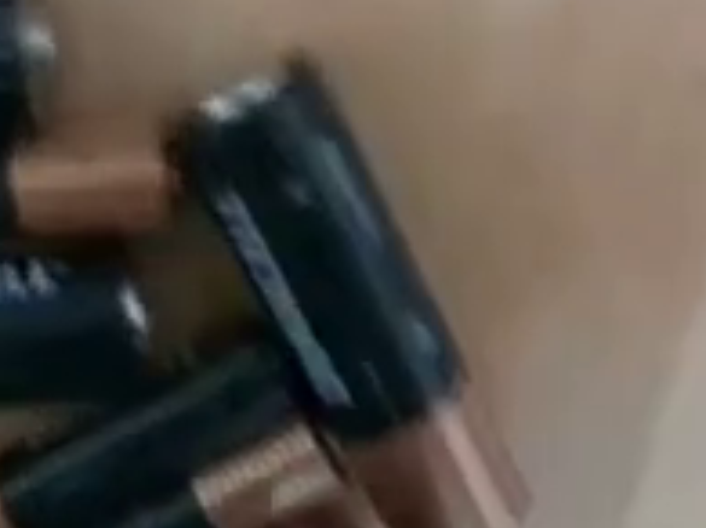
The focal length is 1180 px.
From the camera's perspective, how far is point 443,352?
10.3 cm

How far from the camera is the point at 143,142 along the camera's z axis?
3.93 inches

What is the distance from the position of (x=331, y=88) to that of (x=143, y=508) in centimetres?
4.2

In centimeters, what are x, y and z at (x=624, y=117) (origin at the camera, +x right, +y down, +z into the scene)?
(2.3, -1.2, 10.8)

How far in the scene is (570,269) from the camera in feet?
0.369

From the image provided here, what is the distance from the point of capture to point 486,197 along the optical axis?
0.109 meters

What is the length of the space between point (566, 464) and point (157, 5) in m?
0.060

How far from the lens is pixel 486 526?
0.108 metres

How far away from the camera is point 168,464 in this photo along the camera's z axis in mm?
107

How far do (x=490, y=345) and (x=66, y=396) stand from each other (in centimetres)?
4.0

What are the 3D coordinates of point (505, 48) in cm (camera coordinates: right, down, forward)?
(1.3, -1.8, 10.5)

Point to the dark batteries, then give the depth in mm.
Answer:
[305, 490], 108 mm

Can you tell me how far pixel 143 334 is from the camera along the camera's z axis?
102 mm

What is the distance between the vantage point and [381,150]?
107 millimetres
